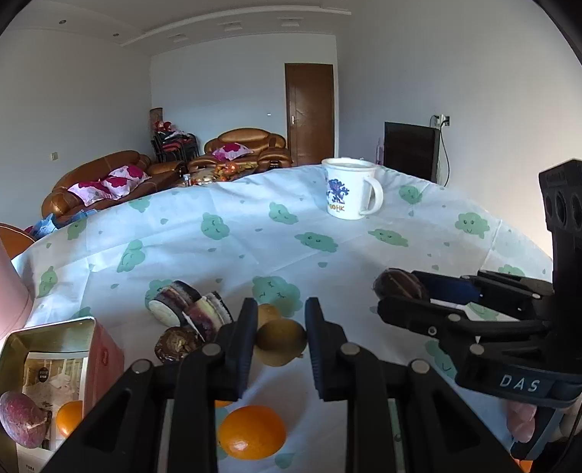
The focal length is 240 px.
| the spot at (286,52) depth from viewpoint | 328.8 centimeters. |
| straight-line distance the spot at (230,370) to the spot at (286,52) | 467.0 centimeters. |
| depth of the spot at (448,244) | 31.6 centimeters. |
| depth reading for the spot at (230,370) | 7.0 centimeters. |
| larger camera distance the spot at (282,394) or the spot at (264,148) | The spot at (264,148). |
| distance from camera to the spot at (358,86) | 280.3 centimeters. |
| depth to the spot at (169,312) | 17.8 centimeters. |
